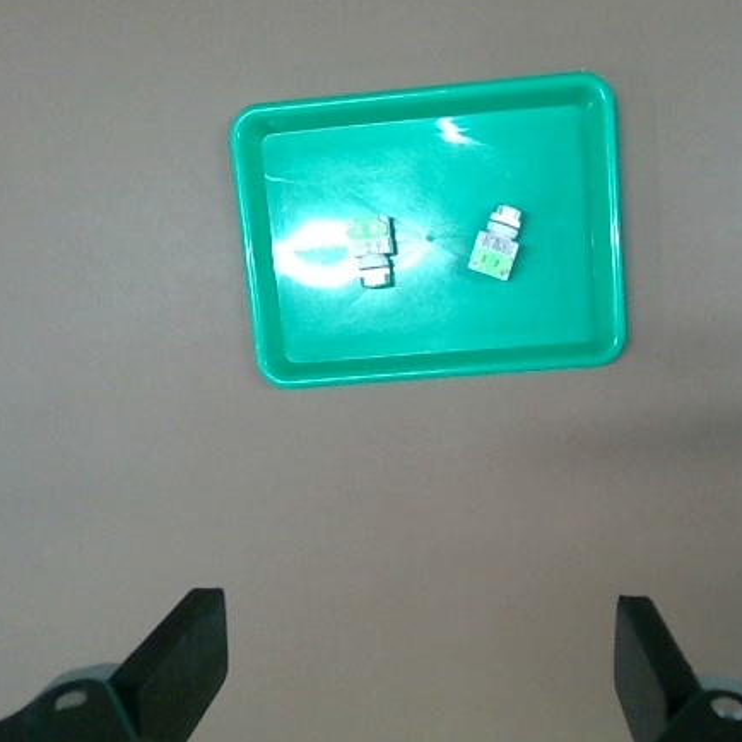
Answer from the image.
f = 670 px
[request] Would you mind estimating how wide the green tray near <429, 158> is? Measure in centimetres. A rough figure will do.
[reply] 33cm
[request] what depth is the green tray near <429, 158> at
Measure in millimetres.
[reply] 602mm
